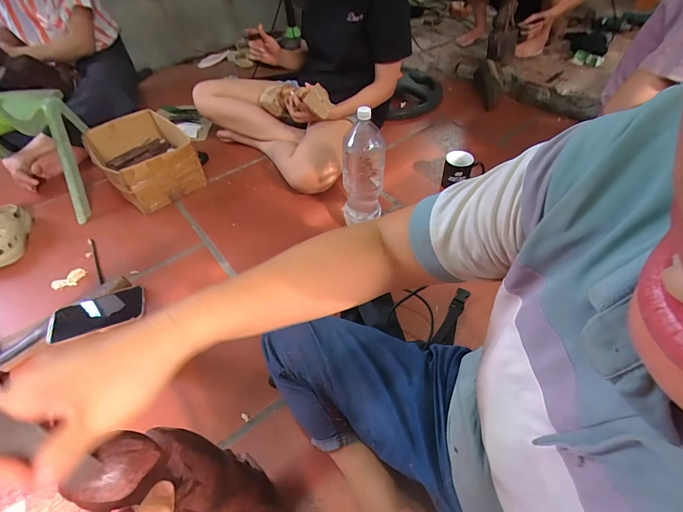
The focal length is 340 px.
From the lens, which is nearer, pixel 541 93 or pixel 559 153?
pixel 559 153

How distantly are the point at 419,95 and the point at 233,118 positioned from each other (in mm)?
756

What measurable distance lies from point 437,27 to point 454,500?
6.652 ft

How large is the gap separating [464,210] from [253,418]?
1.869ft

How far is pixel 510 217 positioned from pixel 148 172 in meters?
1.01

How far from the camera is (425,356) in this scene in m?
0.52

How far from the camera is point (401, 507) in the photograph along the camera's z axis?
1.639 feet

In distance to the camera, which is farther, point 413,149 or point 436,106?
point 436,106

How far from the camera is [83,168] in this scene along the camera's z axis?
111.2 cm

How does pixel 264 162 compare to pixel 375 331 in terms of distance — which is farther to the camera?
pixel 264 162

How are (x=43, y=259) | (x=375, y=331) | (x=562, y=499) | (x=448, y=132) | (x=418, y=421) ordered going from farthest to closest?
1. (x=448, y=132)
2. (x=43, y=259)
3. (x=375, y=331)
4. (x=418, y=421)
5. (x=562, y=499)

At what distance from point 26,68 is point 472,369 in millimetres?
1489

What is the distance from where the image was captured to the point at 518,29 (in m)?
1.33

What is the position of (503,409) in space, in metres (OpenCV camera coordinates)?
(0.125, 0.118, 0.259)

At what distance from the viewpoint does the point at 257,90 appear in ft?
3.92

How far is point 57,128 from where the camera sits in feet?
3.25

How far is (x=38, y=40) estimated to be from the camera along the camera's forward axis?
120.0 cm

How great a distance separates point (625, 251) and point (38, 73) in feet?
5.01

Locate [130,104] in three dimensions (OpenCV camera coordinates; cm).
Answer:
(-74.3, -53.1, 121.5)

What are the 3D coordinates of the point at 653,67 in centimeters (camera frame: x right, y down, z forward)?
(62.0, -37.5, 66.9)

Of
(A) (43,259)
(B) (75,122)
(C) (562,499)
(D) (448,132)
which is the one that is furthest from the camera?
(D) (448,132)

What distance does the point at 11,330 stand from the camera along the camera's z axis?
79.2 centimetres

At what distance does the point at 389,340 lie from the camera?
0.57 meters
